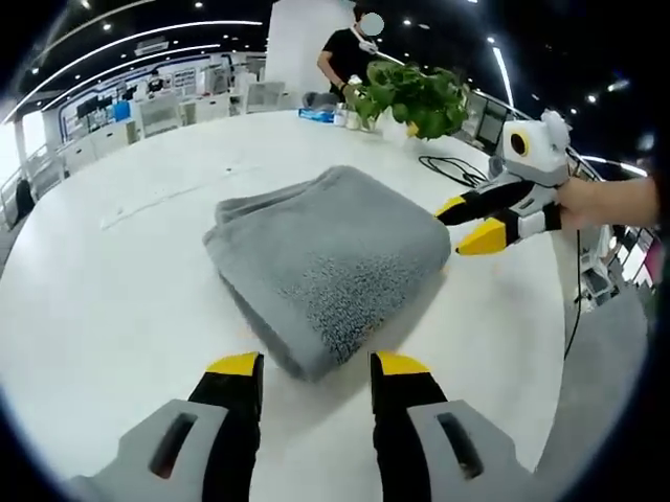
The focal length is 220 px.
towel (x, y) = (331, 256)
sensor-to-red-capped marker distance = Not found
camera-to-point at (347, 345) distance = 0.105 meters
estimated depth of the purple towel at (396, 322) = Purple towel not found
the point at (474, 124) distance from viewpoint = 4.371 meters
